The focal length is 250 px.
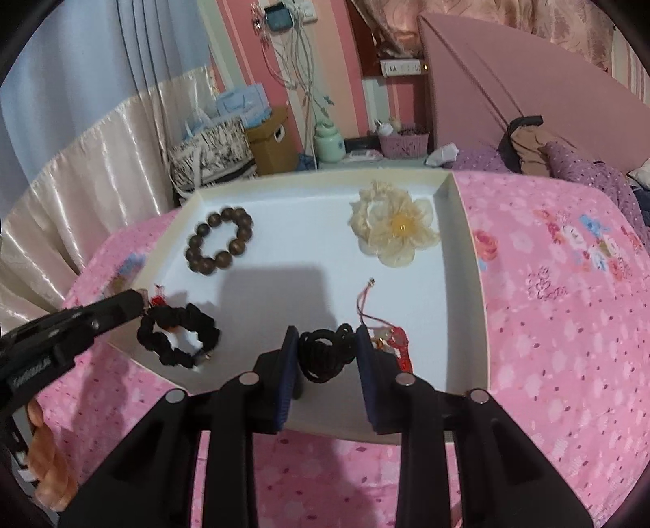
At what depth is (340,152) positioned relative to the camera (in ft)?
2.960

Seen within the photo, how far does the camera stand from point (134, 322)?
0.217 metres

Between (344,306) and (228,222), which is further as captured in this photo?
(228,222)

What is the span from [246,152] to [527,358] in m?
0.751

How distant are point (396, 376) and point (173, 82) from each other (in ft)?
3.096

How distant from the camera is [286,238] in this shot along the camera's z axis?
0.254 meters

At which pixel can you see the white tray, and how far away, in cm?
[463, 252], 17.8 cm

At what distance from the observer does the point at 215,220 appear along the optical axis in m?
0.284

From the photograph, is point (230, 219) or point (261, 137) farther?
point (261, 137)

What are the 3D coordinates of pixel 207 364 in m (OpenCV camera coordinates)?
(-0.100, 0.083, 0.185)

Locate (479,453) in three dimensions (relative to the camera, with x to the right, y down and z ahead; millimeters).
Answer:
(43, 52, 45)

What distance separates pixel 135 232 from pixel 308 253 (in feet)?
1.196

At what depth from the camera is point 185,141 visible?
0.548 m

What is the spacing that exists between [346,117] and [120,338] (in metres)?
0.985

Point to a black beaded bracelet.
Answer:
[179,340]

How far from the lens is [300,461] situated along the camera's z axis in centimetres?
12.8

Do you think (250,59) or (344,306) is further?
(250,59)

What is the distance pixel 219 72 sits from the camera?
703mm

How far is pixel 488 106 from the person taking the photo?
1.978 ft
